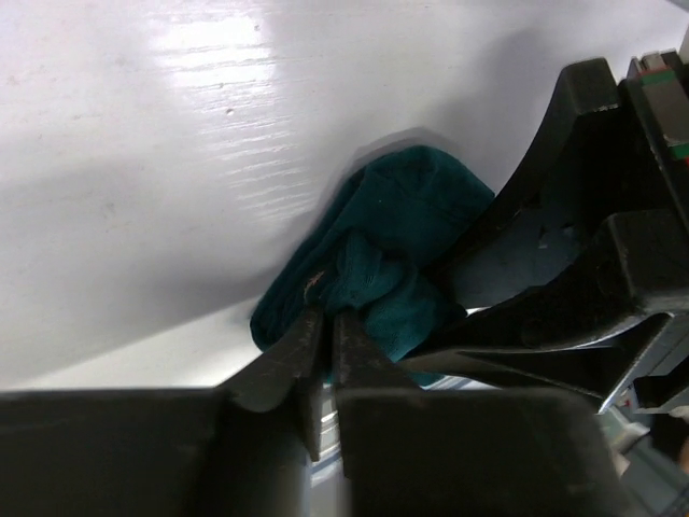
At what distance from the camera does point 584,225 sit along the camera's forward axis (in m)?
0.142

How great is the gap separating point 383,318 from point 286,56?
8.5 cm

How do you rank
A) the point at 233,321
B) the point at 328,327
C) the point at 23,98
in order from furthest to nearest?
the point at 233,321 → the point at 328,327 → the point at 23,98

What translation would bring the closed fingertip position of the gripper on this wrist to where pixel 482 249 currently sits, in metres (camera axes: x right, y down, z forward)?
(0.056, -0.022, 0.005)

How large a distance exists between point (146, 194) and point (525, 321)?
110mm

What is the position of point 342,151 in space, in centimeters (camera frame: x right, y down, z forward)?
(-0.1, -3.6, 13.2)

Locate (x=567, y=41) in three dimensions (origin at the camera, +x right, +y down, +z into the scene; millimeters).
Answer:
(83, -84, 157)

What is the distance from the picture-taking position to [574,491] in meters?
0.029

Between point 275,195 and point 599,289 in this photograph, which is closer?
point 599,289

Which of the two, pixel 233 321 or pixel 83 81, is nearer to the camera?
pixel 83 81

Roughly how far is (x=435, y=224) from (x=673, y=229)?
0.269ft

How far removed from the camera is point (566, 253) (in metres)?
0.156

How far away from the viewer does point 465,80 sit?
5.57 inches

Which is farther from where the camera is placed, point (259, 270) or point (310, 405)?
point (259, 270)

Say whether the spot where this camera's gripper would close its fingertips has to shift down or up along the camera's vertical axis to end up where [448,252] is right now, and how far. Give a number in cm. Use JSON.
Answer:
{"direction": "up", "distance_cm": 2.1}

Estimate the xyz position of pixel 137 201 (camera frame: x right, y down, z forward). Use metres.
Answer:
(-0.054, -0.016, 0.107)

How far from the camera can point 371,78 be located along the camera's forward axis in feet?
0.397

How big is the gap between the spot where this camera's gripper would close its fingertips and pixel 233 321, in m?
0.037

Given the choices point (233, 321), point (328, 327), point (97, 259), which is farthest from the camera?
point (233, 321)

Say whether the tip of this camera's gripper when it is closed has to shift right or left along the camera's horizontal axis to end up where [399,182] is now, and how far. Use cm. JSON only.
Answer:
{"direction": "right", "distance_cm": 2.4}

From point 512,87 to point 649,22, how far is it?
7.8 centimetres

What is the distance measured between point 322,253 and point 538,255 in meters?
0.080

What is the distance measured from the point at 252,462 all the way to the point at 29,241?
83 millimetres

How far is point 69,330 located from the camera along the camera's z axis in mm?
119

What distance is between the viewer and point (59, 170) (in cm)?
9.3

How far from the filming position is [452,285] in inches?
6.91

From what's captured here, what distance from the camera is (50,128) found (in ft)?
0.285
